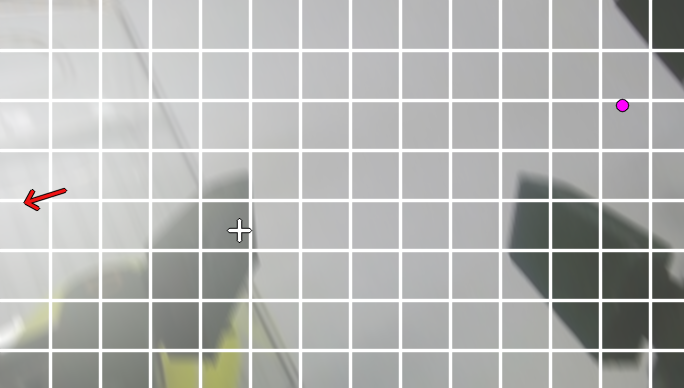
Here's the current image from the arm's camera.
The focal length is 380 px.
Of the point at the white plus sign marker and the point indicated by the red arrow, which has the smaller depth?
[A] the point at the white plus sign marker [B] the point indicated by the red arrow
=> [A]
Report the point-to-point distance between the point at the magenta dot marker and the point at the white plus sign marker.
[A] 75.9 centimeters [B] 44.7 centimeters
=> [B]
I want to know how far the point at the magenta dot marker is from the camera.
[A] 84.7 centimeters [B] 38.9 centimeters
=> [B]
